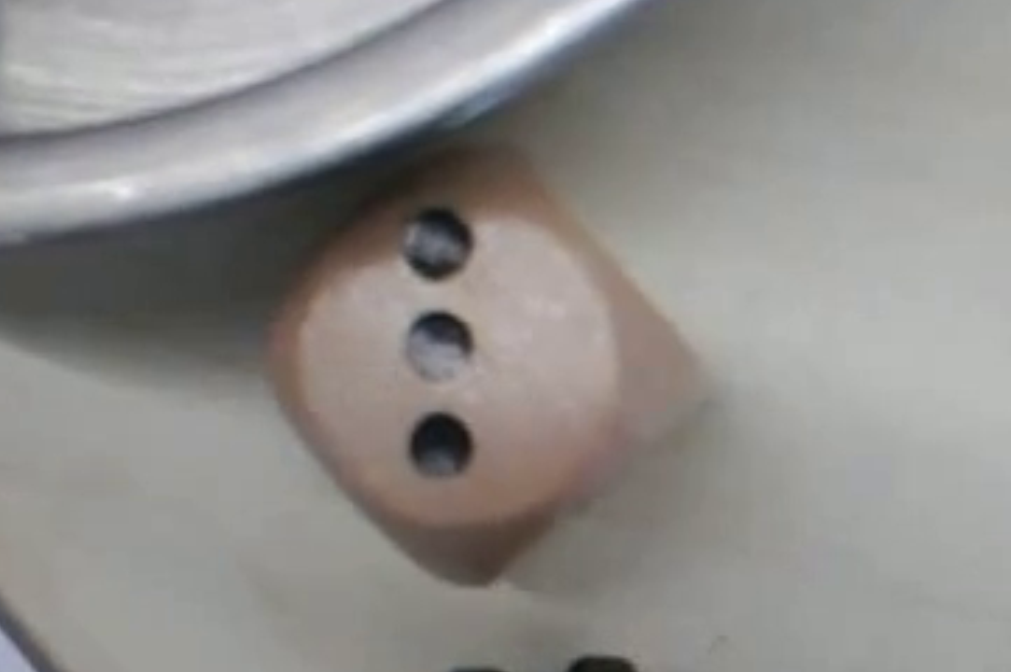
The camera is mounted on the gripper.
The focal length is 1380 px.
width (the beige die): 2.8 cm
the beige die distance from viewpoint: 10.9 cm
